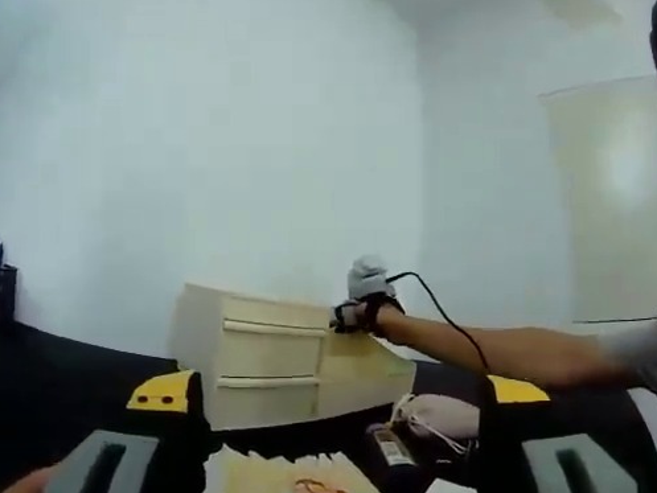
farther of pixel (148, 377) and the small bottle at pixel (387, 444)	pixel (148, 377)
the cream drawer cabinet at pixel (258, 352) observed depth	26.7 centimetres
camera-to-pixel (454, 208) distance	90.3 centimetres
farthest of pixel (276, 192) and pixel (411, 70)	pixel (411, 70)
